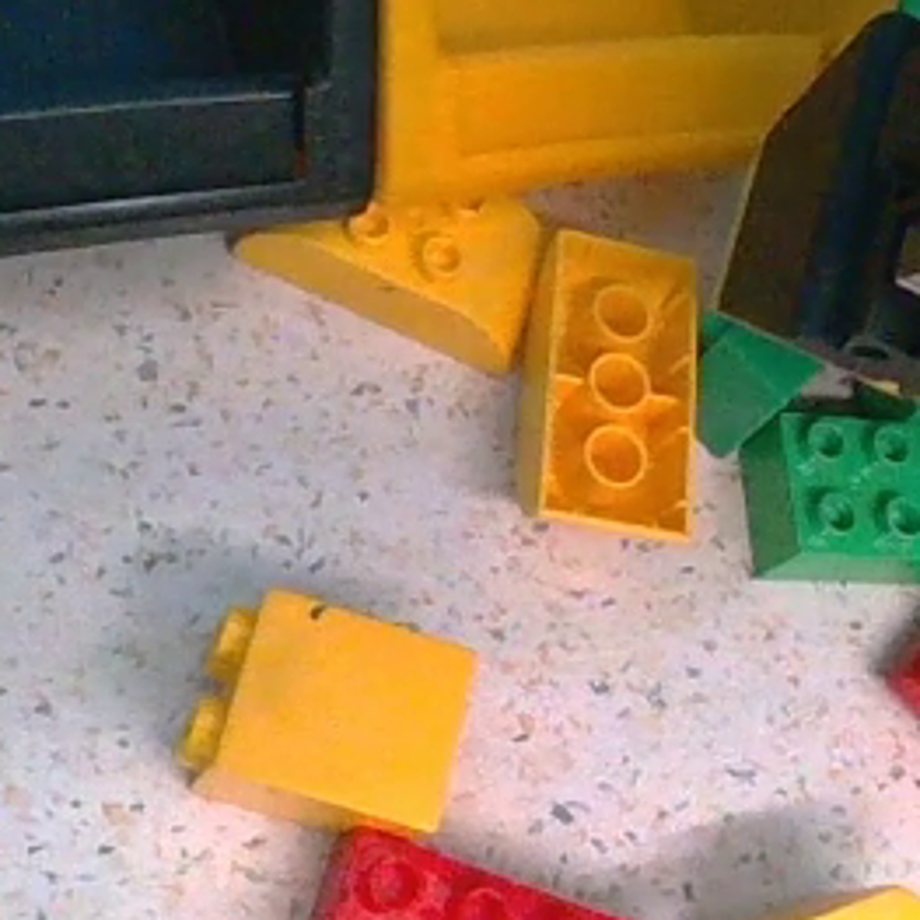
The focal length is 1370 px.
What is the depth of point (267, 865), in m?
0.242
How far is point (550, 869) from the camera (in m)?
0.257
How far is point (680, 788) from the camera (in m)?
0.271
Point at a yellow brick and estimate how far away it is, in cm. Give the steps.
Position in the image: (337, 708)
Endpoints: (229, 688), (458, 755)
Apparent span = √((458 - 229)² + (755 - 688)²) = 239 px
Real span ≈ 4.0 cm
Depth = focal length · real span / apparent span = 1370 · 4.0 / 239 = 22.9 cm
